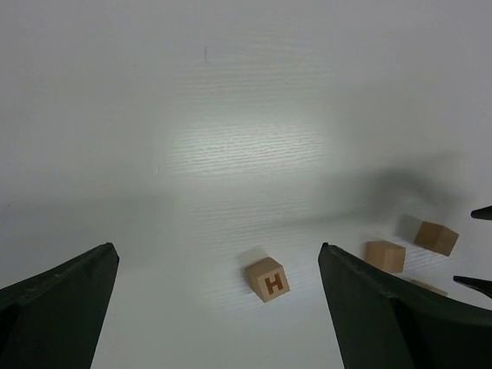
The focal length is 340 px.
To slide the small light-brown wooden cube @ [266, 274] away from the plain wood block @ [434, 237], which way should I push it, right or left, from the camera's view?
left

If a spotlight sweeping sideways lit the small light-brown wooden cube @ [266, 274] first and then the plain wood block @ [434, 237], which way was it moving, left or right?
right

